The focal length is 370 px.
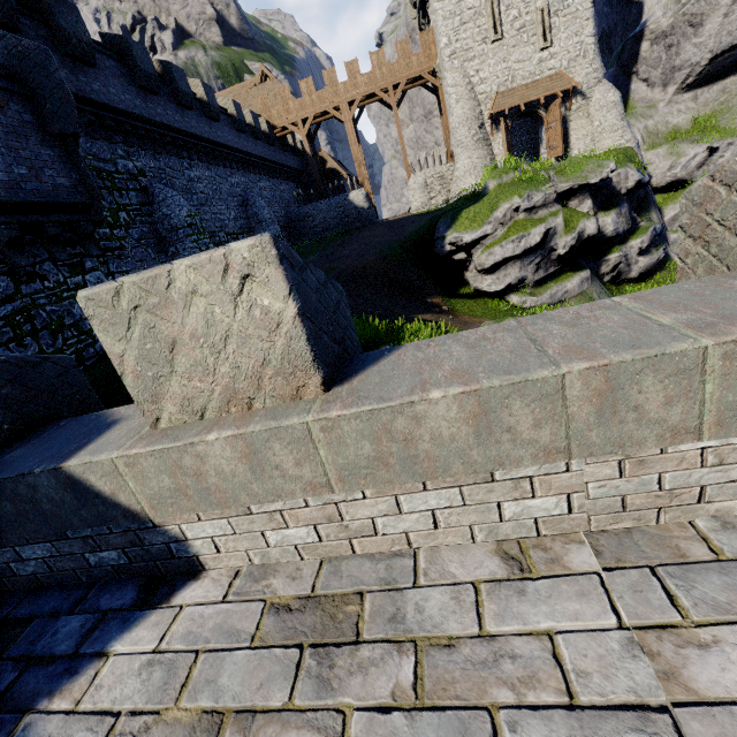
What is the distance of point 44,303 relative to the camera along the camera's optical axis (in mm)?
8547

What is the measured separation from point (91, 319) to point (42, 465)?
1123 mm

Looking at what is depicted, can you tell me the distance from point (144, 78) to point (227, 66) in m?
78.4

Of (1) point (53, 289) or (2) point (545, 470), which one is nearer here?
(2) point (545, 470)

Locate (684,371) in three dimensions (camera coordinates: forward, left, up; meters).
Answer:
(1.70, -1.46, -0.01)

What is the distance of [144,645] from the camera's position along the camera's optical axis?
2238mm

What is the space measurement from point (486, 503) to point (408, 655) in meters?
0.86

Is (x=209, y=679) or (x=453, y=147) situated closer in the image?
(x=209, y=679)

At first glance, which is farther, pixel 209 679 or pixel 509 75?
pixel 509 75

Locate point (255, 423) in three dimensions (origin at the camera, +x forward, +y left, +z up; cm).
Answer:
(220, 68, -33)

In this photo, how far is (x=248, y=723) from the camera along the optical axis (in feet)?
5.67

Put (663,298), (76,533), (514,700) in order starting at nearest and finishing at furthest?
(514,700), (663,298), (76,533)

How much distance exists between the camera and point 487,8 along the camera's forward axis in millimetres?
24766

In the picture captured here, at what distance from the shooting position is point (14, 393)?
3.28 m

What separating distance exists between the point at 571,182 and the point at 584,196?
1.11 m

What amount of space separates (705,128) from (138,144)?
3729 cm

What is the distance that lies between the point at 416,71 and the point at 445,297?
22.5 metres

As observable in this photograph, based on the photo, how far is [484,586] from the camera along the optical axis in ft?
6.57

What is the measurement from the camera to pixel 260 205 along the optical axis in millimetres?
26422

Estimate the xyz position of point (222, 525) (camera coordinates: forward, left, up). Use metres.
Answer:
(2.47, 0.98, -1.05)

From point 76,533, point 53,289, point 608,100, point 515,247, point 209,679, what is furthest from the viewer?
point 608,100

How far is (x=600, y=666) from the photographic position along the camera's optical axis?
155cm

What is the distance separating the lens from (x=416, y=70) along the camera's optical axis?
95.6ft
